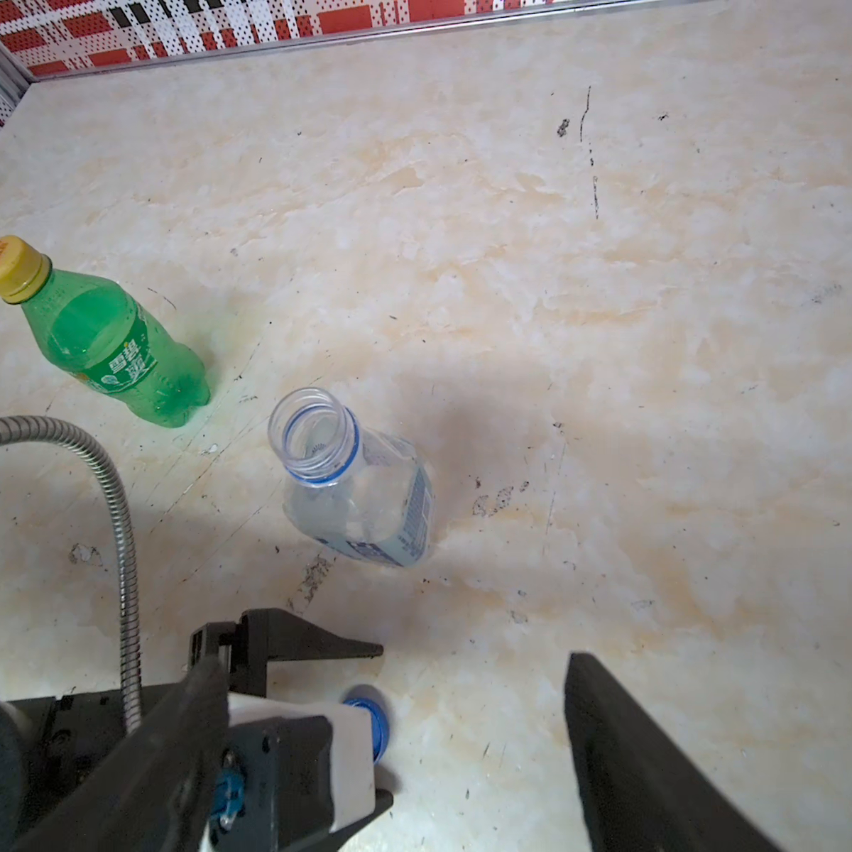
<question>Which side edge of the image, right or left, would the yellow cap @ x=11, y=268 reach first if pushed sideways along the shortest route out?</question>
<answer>left</answer>
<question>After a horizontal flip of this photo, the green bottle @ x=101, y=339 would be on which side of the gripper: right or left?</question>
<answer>right</answer>
